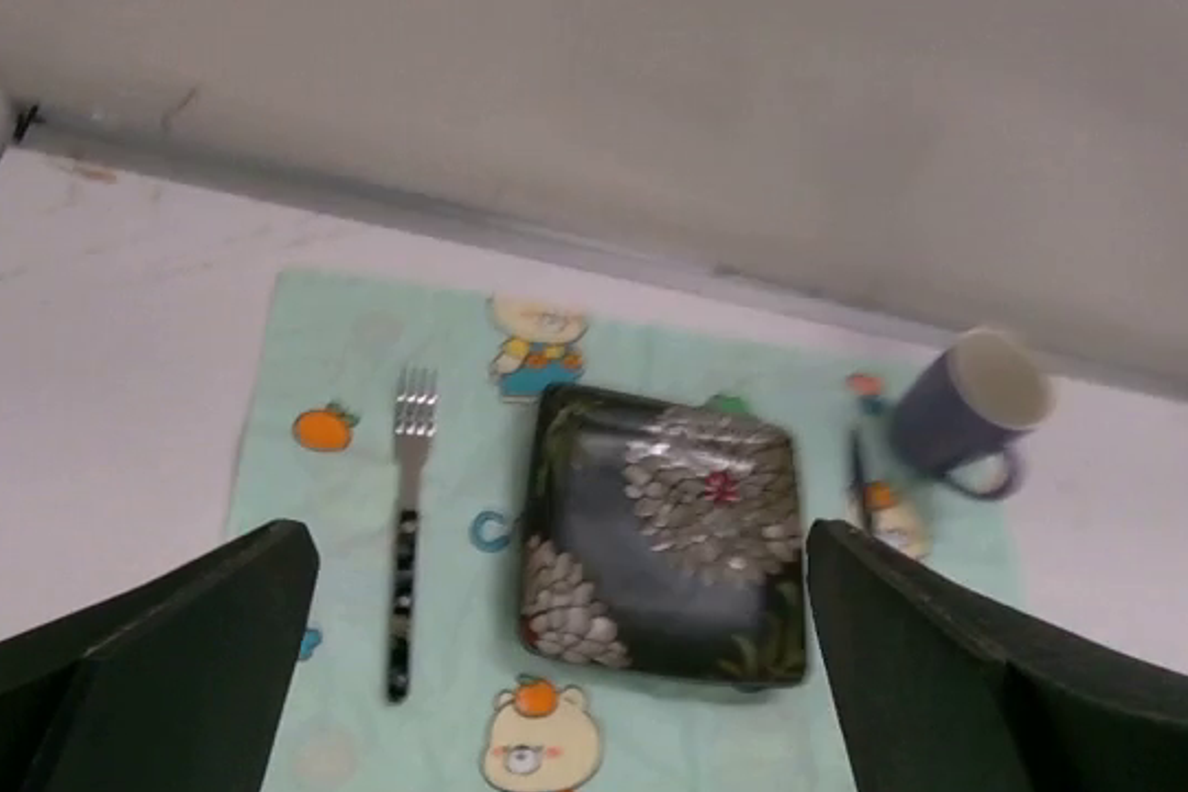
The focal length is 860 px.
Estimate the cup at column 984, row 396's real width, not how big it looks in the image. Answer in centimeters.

Roughly 8.5 cm

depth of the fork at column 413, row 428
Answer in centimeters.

Roughly 57.0 cm

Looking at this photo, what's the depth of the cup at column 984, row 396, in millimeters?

Roughly 621 mm

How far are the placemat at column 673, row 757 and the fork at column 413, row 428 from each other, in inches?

Roughly 10.4 in

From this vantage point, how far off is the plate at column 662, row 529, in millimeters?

Roughly 577 mm

